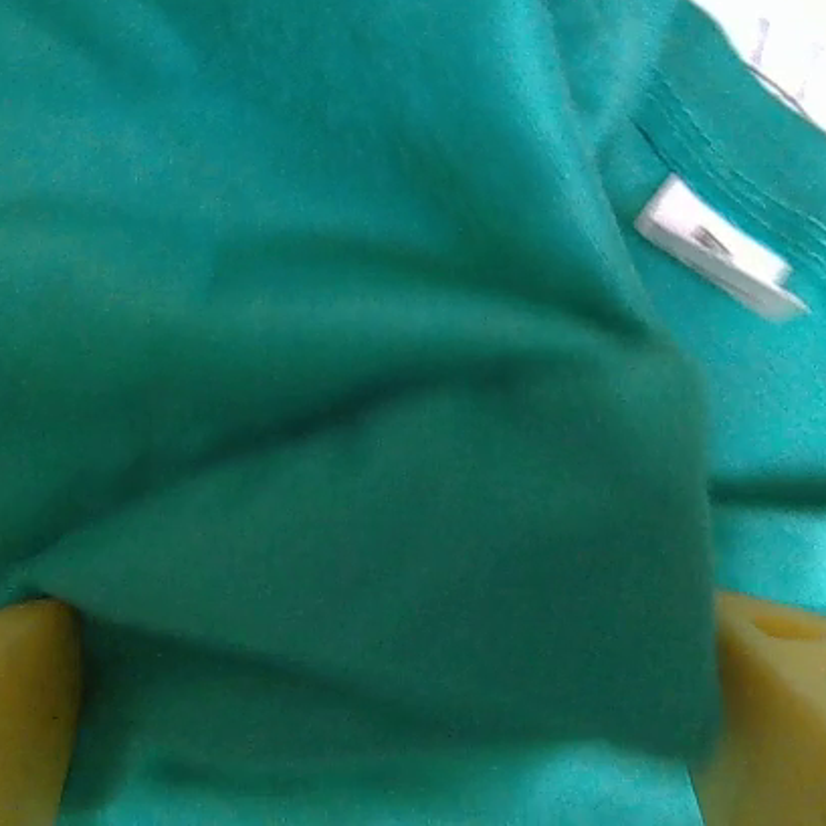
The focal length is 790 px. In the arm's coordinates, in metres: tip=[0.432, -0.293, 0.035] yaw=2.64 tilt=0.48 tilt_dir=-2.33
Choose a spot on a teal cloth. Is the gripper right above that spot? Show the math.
Teal cloth: at (182, 279)
Going straight down, the gripper lands at: (373, 630)
Error right in the picture ≈ -0.022 m
Error up in the picture ≈ 0.042 m
Picture right, in the arm's axes = (cos(yaw), sin(yaw)) = (cos(2.64), sin(2.64)) = (-0.877, 0.481)
Picture up, in the arm's axes = (-sin(yaw), cos(yaw)) = (-0.481, -0.877)
Move = error right * picture right + error up * picture up = -0.022 * (-0.877, 0.481) + 0.042 * (-0.481, -0.877) = (-0.001, -0.047) m
Target = tip + move = (0.432, -0.293) + (-0.001, -0.047) = (0.431, -0.340) m
Length of the move = sqrt((-0.001)^2 + (-0.047)^2) = 0.047 m
Lined up (within 0.02 m)? 0.047 >= 0.02, so no
